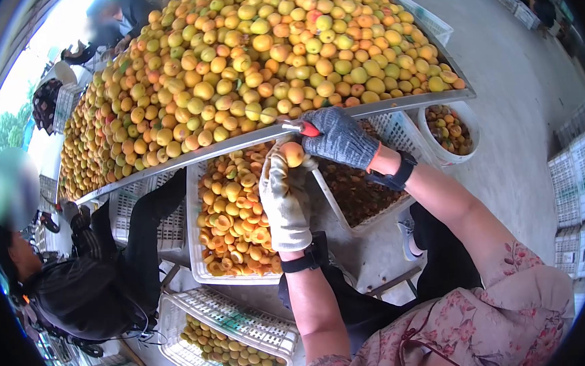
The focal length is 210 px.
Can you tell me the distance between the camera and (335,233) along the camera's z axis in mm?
792

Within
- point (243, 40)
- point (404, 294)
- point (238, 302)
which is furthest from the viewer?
point (238, 302)

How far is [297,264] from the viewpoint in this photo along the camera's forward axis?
29.8cm

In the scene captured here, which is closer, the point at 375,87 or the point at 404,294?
the point at 375,87

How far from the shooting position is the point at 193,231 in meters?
0.618

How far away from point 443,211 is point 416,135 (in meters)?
0.383

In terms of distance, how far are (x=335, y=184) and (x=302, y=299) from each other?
21.03 inches

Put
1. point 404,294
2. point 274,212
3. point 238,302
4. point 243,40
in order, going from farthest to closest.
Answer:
point 238,302 → point 404,294 → point 243,40 → point 274,212

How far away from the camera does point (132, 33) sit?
774 mm

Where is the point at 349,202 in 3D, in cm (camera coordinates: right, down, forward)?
(21.1, 7.5, 74.4)

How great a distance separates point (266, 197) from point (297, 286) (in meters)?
0.149

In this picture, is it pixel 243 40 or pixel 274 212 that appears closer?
pixel 274 212

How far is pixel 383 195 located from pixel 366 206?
73 mm

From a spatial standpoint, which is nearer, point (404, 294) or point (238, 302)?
point (404, 294)

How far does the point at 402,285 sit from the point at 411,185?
0.614 m

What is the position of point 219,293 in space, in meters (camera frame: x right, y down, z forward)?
(-0.326, 0.497, 0.793)

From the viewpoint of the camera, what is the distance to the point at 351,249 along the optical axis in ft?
2.496

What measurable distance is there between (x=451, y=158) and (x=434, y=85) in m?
0.272

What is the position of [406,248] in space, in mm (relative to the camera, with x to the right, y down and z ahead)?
(417, 248, 651)

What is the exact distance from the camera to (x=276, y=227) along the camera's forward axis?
291mm

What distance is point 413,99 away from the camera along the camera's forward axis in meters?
0.388

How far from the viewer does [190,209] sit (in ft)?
2.057

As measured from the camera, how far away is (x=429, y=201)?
259 mm
